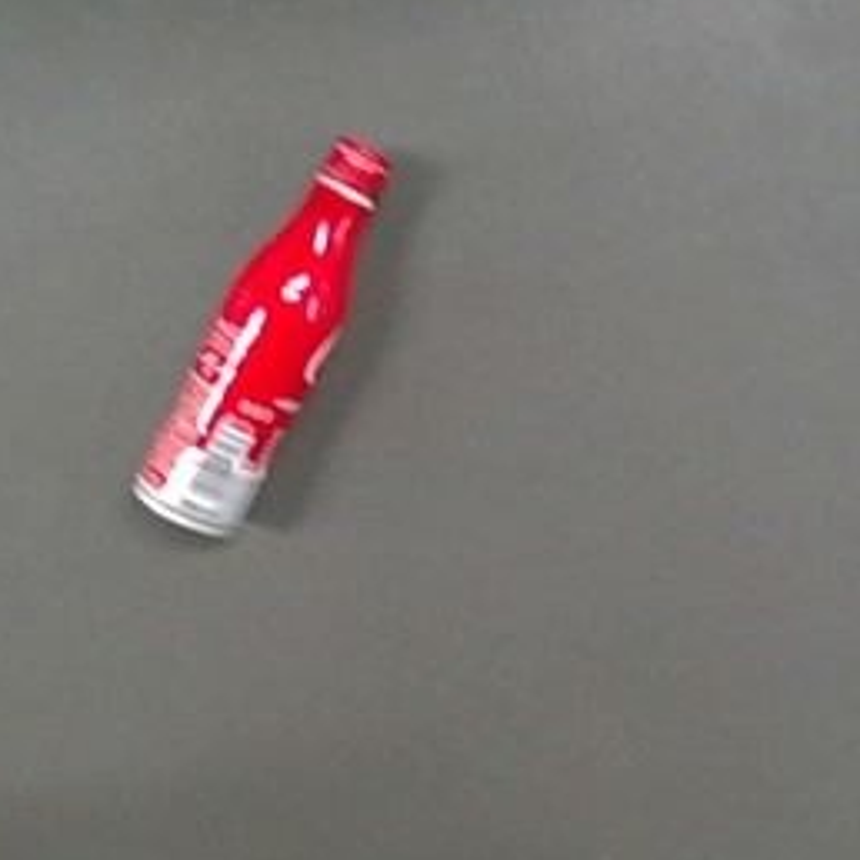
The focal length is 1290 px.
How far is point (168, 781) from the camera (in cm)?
65.7
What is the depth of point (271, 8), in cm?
58.8
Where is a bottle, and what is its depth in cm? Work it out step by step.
Pixel: (285, 311)
Opposite edges: (179, 520), (366, 147)
Size in the image = √((366 − 179)² + (520 − 147)²) = 417 px
Real size ≈ 18.7 cm
Depth = focal length × real size / size in the image = 1290 × 18.7 / 417 = 57.8 cm
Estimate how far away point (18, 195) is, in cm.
60.3
